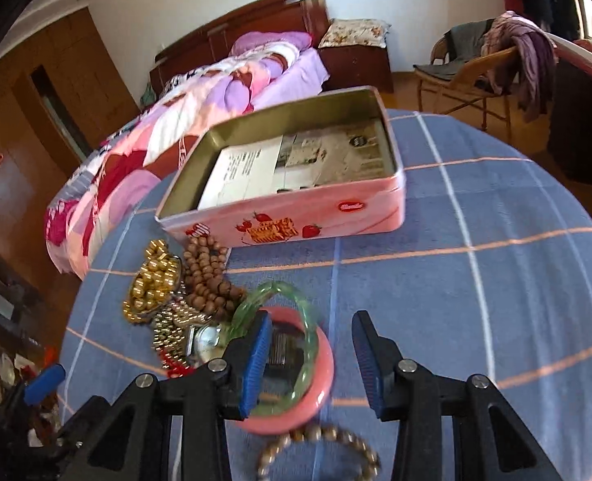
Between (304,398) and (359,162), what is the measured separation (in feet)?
0.623

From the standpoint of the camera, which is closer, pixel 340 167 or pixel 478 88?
pixel 340 167

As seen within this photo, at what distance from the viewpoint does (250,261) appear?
0.190 meters

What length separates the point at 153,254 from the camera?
226mm

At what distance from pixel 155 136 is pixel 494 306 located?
3.111ft

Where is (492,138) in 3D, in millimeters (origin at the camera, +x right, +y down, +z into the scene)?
(194, -106, 180)

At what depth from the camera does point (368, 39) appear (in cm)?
131.7

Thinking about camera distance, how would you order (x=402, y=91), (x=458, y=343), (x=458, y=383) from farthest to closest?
(x=402, y=91)
(x=458, y=343)
(x=458, y=383)

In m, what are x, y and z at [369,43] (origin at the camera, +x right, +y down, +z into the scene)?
(0.497, -1.420, 1.335)

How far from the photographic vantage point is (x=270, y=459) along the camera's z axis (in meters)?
0.094

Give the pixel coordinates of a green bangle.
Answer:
(295, 298)

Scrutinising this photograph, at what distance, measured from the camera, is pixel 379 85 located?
1614mm

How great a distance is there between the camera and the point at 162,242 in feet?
0.779

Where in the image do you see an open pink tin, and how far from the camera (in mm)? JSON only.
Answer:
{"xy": [307, 215], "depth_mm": 163}

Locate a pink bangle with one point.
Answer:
(319, 383)

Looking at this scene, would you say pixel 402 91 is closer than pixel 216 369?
No

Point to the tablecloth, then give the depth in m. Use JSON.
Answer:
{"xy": [490, 276], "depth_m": 0.118}

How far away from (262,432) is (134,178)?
0.634 meters

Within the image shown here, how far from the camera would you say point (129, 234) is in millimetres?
271

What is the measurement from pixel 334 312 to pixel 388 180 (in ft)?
0.273

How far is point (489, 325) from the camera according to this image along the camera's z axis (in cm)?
10.3
